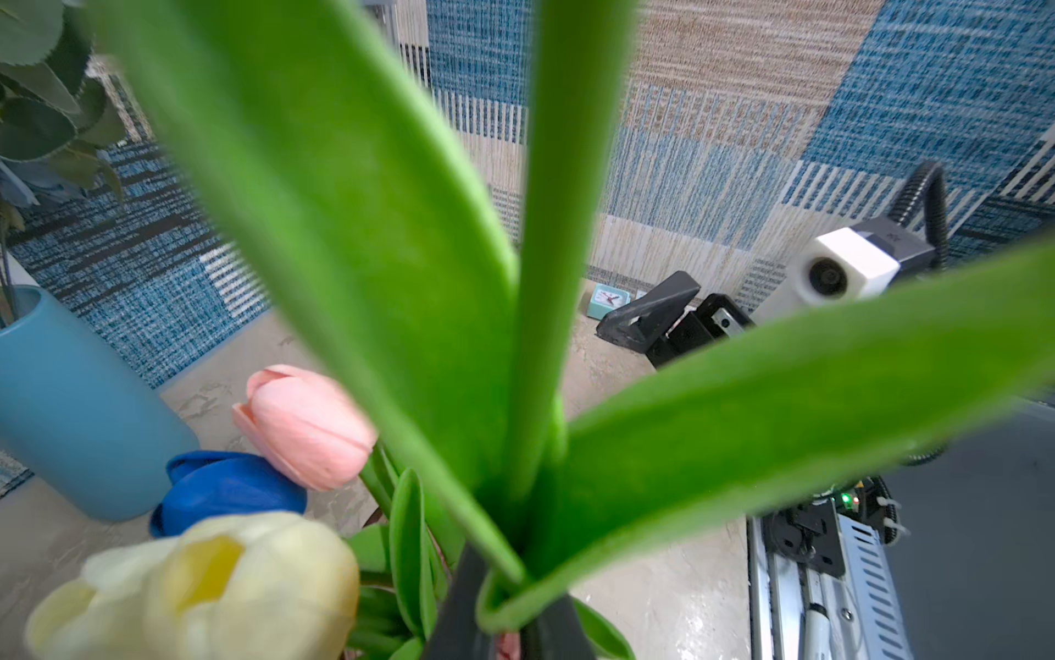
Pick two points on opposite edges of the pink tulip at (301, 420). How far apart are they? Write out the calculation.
Actual size ~ 4.5 cm
Opposite edges: (257, 372), (353, 477)
Size in the image = sqrt((353 - 257)**2 + (477 - 372)**2) = 142 px
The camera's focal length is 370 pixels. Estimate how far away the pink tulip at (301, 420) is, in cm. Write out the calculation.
Distance from the camera = focal length * actual size / size in the image = 370 * 4.5 / 142 = 11.7 cm
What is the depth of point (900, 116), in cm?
45.4
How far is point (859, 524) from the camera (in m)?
0.41
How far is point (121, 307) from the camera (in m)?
0.45
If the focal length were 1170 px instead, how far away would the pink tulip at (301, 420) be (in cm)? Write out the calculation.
Distance from the camera = focal length * actual size / size in the image = 1170 * 4.5 / 142 = 37.1 cm
